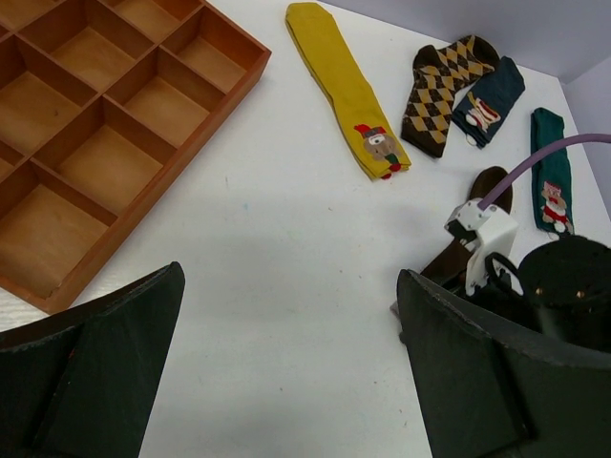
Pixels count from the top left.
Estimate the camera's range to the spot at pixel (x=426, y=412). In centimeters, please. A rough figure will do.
11 cm
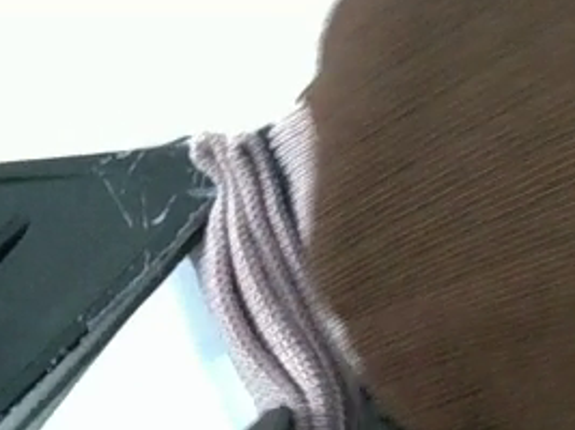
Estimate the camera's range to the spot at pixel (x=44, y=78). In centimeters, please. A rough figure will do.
25 cm
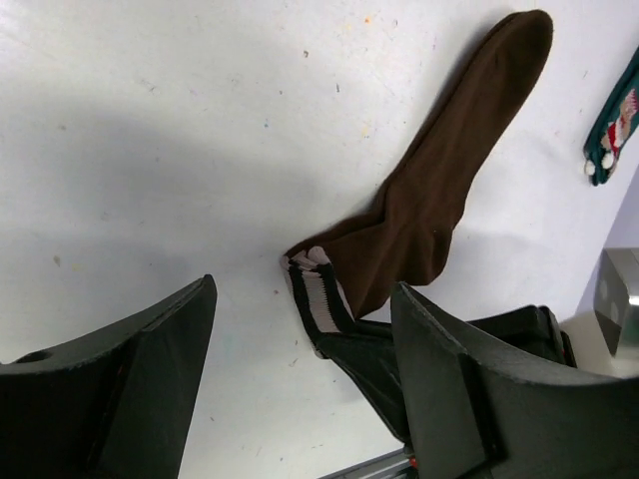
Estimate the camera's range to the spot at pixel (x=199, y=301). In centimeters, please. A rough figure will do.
13 cm
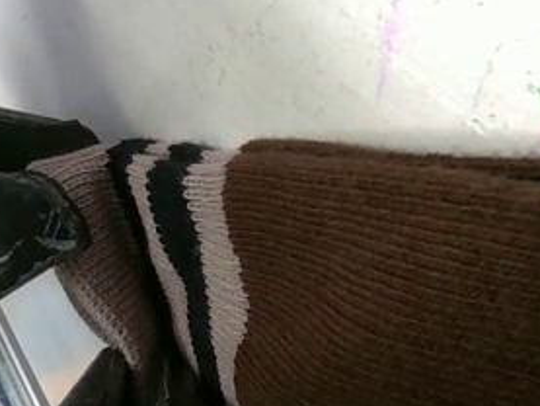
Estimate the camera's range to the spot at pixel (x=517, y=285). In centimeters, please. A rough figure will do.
7 cm
